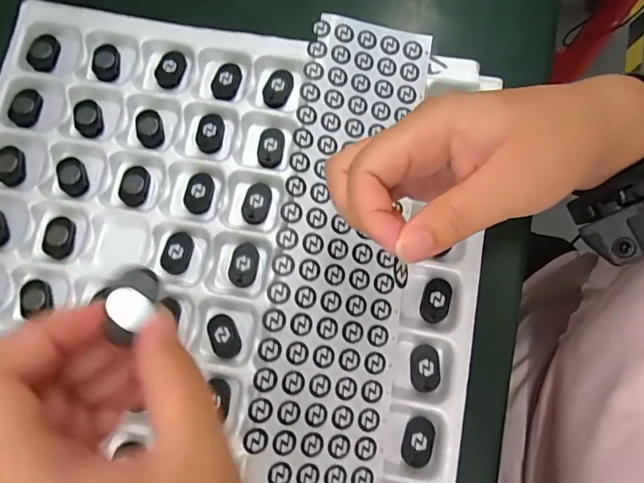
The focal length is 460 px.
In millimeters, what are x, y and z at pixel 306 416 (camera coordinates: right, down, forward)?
(-9, 102, 263)

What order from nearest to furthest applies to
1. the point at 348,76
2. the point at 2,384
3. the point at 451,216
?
the point at 2,384 → the point at 451,216 → the point at 348,76

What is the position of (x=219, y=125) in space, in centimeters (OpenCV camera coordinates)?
(-7.3, -8.3, 33.2)

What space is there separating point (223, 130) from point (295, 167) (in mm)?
77

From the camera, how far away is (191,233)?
0.32 metres

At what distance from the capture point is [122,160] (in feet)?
1.07

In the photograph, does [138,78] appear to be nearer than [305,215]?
No

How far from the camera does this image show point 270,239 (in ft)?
1.00

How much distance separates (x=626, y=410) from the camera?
219mm

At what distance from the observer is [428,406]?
0.28 m

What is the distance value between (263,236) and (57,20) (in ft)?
0.73

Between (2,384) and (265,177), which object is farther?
(265,177)

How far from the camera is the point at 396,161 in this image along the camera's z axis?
0.19 metres

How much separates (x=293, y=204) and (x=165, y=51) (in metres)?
0.17

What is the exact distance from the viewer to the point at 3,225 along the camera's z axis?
1.042 ft

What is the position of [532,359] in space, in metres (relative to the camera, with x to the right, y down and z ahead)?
(0.163, 0.092, 0.346)

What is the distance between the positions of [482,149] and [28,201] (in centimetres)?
29.2

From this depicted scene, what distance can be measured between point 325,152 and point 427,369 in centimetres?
15.3

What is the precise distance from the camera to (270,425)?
0.836 ft

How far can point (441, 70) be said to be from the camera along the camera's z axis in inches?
12.58

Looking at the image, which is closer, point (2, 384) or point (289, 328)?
point (2, 384)

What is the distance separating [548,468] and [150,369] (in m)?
0.25

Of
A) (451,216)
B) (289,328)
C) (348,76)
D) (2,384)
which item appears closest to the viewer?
(2,384)
